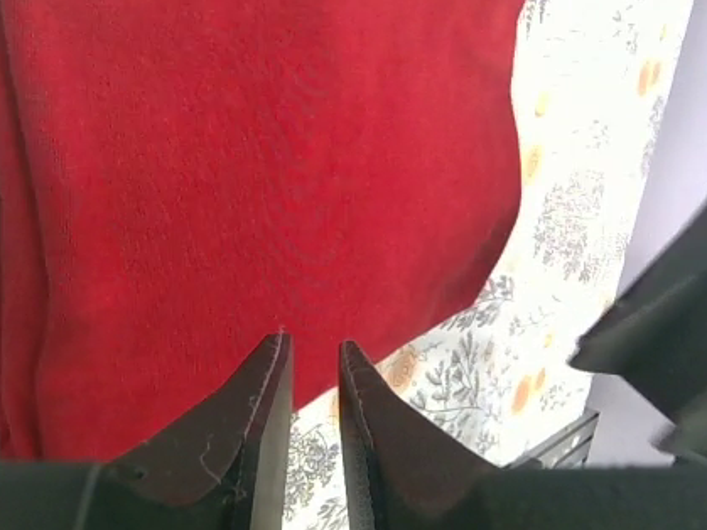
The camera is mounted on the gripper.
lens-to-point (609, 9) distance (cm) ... 48.6
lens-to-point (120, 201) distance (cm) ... 15.8
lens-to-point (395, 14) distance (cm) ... 23.2
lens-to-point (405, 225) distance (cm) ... 26.2
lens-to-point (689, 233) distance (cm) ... 26.9
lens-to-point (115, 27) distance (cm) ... 14.8
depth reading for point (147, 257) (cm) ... 16.8
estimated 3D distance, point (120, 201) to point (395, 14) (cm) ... 12.5
